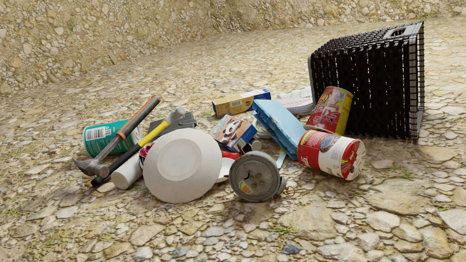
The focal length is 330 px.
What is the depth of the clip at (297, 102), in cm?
111.0
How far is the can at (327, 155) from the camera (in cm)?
72.6
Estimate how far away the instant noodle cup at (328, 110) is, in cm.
79.9
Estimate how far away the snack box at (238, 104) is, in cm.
120.1
